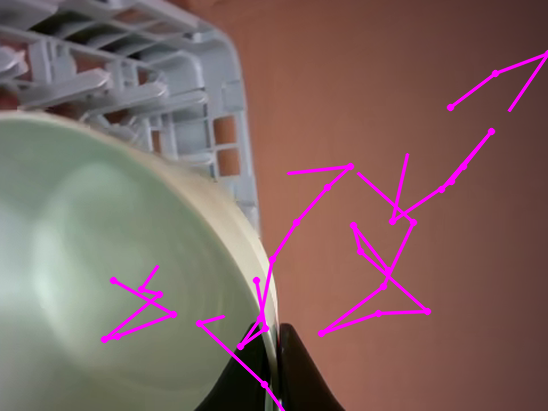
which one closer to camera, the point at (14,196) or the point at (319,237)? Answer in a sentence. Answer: Of the two, the point at (14,196) and the point at (319,237), the one nearest the camera is the point at (14,196).
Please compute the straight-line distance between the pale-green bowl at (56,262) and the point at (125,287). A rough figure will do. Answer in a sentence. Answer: The distance separating the pale-green bowl at (56,262) and the point at (125,287) is roughly 3 centimetres.
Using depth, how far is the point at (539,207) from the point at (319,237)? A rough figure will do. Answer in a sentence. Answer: The point at (319,237) lies at a distance from the point at (539,207) of about 21 centimetres.
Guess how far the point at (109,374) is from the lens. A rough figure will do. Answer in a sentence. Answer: In this image, the depth of the point at (109,374) is roughly 14 centimetres.
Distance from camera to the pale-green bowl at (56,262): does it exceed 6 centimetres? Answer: yes
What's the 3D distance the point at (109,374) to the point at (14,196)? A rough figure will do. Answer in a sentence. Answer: distance from the point at (109,374) to the point at (14,196) is roughly 7 centimetres
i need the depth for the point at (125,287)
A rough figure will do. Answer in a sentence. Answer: The distance between the lens and the point at (125,287) is 14 centimetres.
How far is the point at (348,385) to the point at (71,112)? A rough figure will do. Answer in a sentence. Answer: The actual distance between the point at (348,385) and the point at (71,112) is close to 40 centimetres.
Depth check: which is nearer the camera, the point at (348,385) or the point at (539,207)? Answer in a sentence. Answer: Depth-wise, of the point at (348,385) and the point at (539,207), the nearer is the point at (539,207).
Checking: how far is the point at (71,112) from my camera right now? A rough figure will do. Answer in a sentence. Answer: The camera is separated from the point at (71,112) by 29 centimetres.
